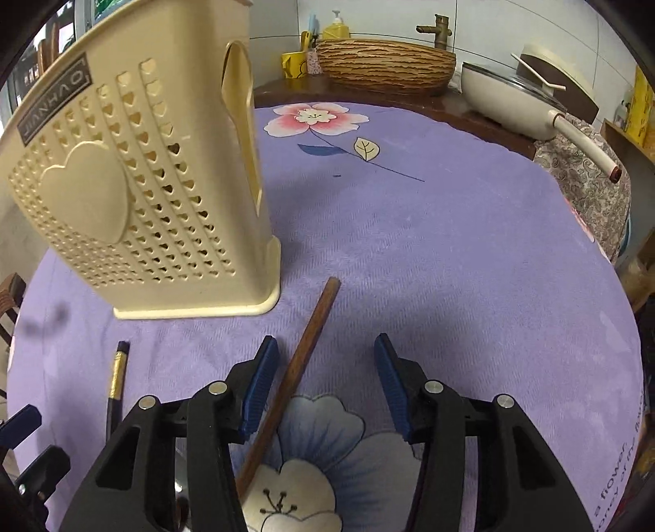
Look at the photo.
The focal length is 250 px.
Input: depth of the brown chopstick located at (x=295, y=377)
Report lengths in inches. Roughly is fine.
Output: Approximately 5in.
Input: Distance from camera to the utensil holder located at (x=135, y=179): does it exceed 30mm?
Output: yes
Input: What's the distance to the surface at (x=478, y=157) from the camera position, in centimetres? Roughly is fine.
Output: Maybe 25cm.
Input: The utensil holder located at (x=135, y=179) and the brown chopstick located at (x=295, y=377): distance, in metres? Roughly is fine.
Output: Approximately 0.11m.
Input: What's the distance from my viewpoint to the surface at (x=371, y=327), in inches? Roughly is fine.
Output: 5in.
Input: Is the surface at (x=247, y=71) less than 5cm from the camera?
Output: no
